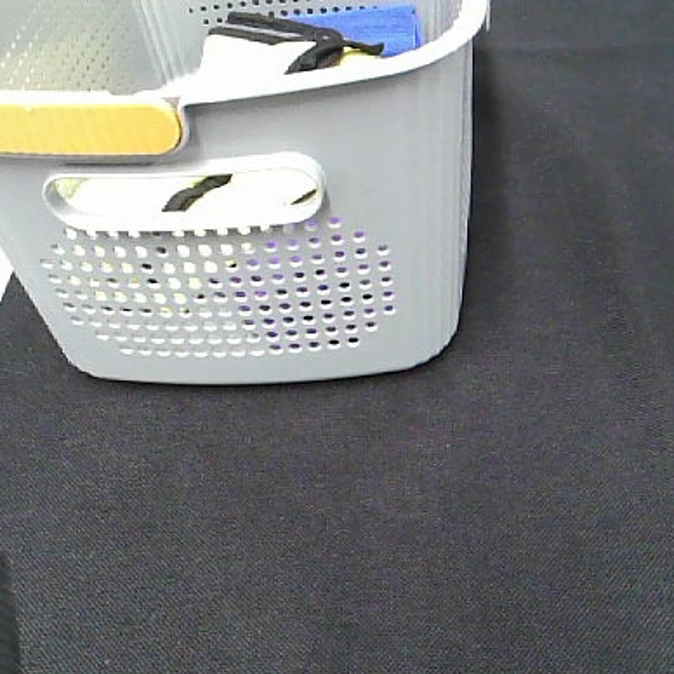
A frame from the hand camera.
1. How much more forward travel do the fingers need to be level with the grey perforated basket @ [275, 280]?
0.292 metres.
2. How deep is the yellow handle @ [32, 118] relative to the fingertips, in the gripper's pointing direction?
0.245 metres.
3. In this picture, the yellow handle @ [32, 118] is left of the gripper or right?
Left.
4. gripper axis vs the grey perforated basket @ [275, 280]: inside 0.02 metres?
Nope.
